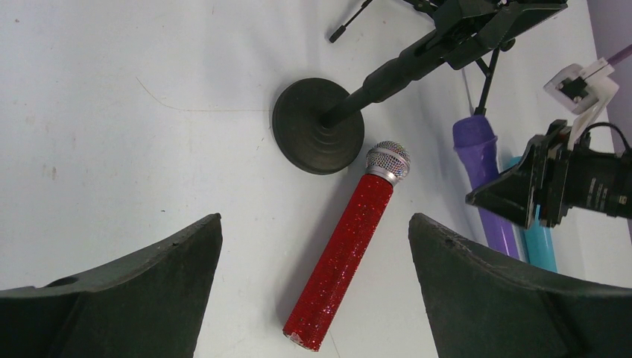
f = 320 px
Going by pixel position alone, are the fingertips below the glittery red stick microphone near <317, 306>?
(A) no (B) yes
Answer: (A)
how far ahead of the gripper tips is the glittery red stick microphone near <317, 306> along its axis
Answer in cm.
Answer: 2.2 cm
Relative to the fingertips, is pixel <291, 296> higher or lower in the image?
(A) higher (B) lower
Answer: (B)
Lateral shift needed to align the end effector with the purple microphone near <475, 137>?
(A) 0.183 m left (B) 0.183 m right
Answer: (B)
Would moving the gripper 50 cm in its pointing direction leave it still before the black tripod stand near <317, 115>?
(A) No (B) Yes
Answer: (A)
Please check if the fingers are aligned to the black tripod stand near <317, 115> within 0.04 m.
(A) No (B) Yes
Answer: (A)
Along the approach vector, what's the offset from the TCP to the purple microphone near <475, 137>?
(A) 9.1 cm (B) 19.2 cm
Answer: (B)
